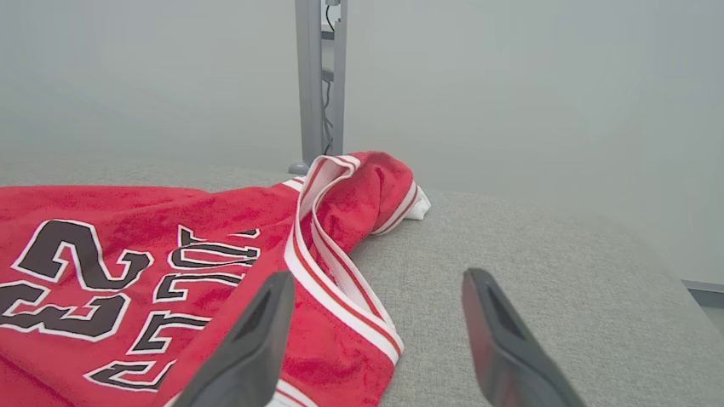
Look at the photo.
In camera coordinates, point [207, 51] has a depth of 66 cm.
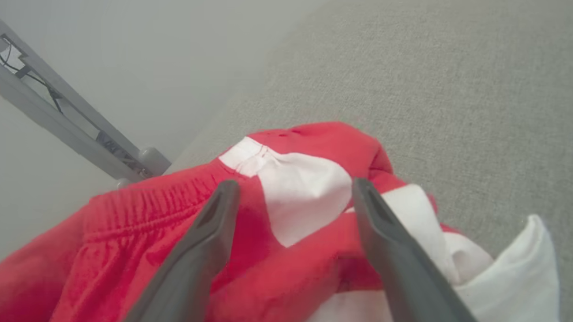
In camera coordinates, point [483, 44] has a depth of 25 cm.
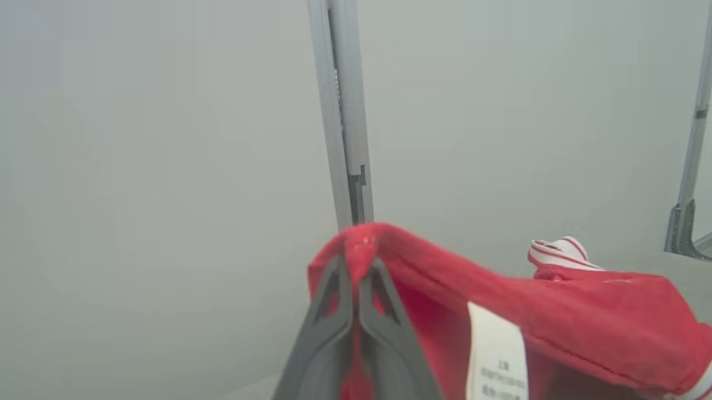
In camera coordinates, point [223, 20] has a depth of 52 cm.
